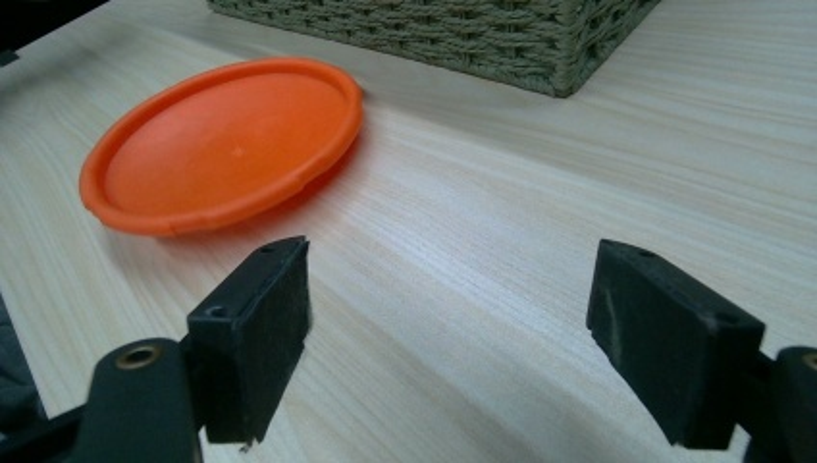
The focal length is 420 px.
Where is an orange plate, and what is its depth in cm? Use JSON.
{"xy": [222, 145], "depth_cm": 24.1}
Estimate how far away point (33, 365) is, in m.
0.183
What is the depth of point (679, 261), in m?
0.141
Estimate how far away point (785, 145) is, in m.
0.159
